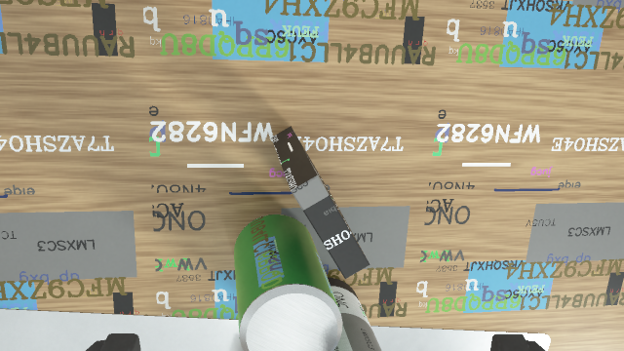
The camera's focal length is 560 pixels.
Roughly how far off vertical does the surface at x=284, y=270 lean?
approx. 0°
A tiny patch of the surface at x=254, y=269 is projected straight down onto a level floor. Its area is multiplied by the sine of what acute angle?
approx. 0°
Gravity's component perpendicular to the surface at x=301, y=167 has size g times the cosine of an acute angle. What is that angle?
approx. 90°
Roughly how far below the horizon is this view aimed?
approx. 69°
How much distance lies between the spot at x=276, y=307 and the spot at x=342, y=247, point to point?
approx. 56mm
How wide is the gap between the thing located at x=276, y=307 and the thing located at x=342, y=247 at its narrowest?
approx. 16mm
